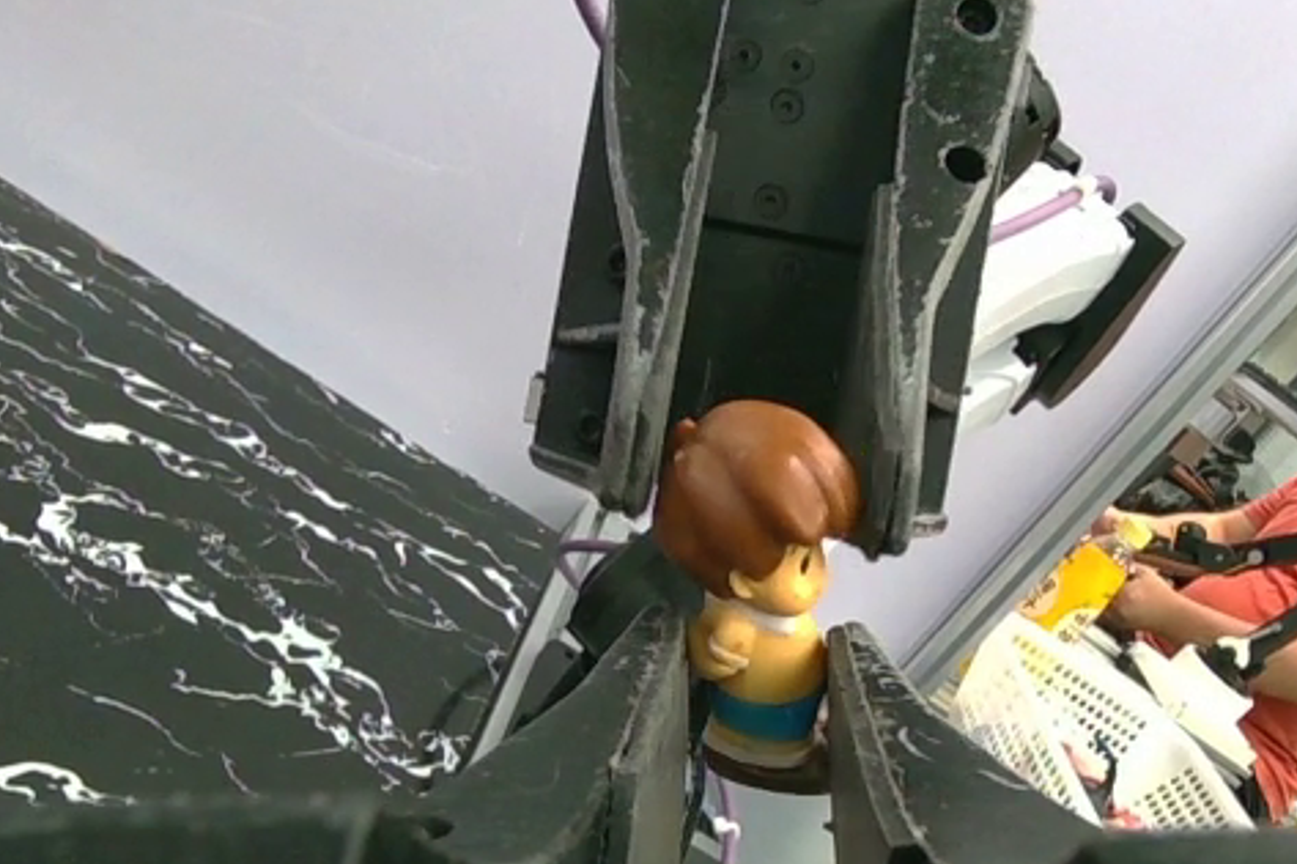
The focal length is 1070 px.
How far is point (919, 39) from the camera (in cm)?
18.6
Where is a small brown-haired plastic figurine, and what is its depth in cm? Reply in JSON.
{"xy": [758, 486], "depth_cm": 12.3}
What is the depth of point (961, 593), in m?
0.849
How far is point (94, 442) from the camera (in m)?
0.521
